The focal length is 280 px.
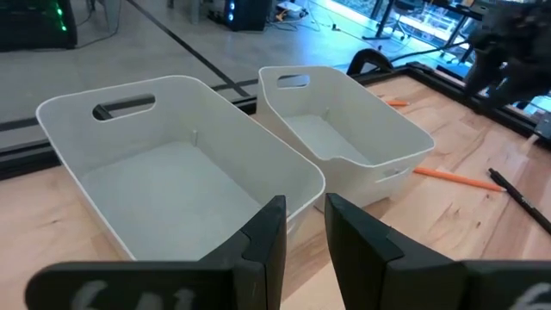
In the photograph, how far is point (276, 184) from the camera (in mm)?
257

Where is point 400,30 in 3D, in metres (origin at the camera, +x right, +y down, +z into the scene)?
(1.713, -1.786, 3.884)

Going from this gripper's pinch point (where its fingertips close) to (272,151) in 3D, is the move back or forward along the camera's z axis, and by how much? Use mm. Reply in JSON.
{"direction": "forward", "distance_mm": 139}

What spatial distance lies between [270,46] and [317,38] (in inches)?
33.11

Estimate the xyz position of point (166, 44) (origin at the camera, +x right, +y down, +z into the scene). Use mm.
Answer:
(-1003, -1017, 2485)

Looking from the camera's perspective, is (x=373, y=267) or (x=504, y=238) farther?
(x=504, y=238)

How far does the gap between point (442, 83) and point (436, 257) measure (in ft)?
2.509

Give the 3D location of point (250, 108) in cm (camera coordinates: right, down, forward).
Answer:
(-4.0, -7.3, 40.7)

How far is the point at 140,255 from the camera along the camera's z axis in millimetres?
220

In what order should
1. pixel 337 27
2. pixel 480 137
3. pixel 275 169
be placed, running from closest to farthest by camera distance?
1. pixel 275 169
2. pixel 480 137
3. pixel 337 27

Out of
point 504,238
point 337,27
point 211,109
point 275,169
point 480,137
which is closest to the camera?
point 275,169

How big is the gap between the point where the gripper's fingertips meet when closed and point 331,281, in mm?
161

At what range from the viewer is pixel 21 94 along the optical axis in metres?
1.601

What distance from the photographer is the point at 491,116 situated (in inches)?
24.79

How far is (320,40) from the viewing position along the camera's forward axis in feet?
11.485

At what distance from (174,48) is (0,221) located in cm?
254.9

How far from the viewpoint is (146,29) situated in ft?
8.638

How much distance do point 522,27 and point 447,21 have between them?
12.552 ft

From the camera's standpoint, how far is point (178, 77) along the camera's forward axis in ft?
0.919

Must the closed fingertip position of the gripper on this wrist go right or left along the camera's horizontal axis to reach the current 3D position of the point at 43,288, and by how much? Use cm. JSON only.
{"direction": "left", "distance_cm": 4.1}

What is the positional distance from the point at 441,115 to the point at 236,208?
0.505m

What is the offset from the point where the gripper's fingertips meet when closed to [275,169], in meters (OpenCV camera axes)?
(-0.012, -0.009, 0.142)

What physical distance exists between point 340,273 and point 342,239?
11mm

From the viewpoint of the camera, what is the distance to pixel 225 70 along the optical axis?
233.4 centimetres

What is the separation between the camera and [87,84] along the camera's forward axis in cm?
178.6

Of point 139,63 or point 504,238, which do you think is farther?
point 139,63

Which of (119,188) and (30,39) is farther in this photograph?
(30,39)
